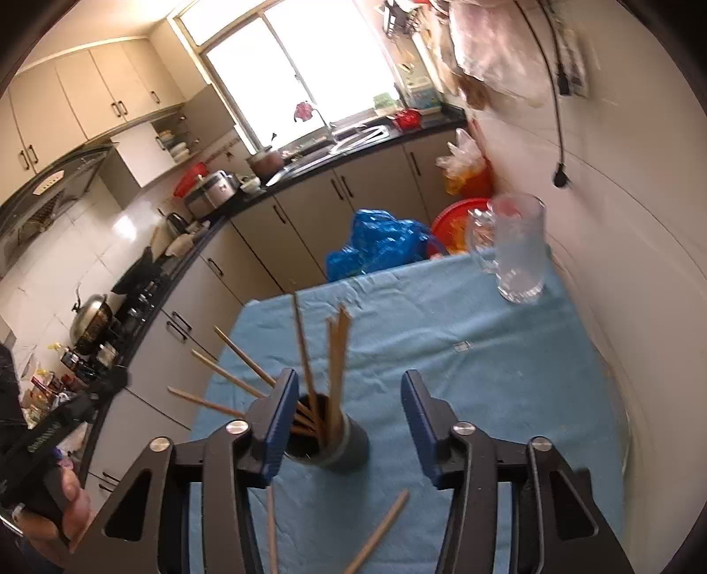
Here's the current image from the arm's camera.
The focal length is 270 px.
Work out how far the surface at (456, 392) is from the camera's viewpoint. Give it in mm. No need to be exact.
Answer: 317
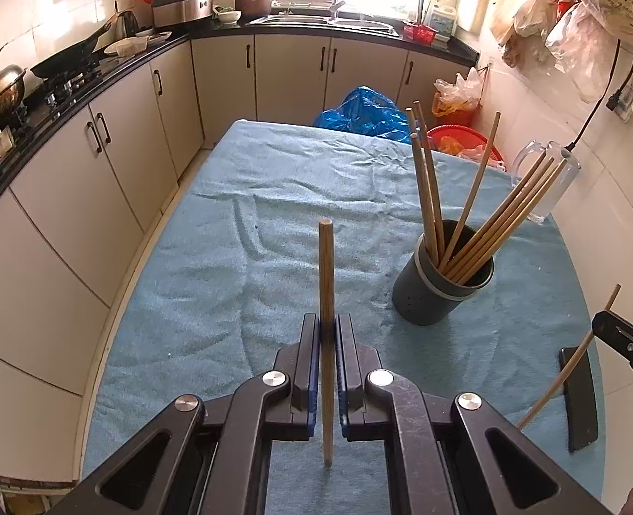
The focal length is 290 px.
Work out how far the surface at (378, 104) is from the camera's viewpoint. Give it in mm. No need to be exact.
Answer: 807
